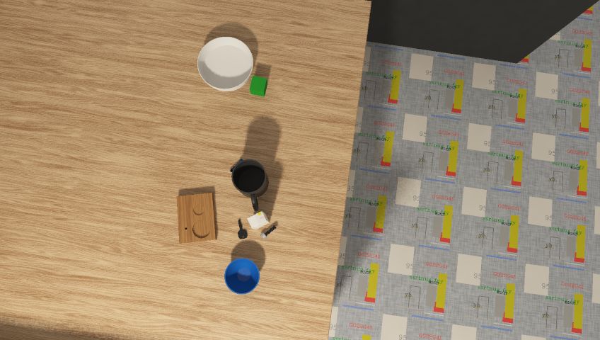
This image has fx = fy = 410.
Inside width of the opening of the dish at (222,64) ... 134 mm
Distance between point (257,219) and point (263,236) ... 108 mm
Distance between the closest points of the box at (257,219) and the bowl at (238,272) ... 69 mm
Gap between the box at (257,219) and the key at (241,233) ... 23 mm
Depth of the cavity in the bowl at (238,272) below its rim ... 40 mm
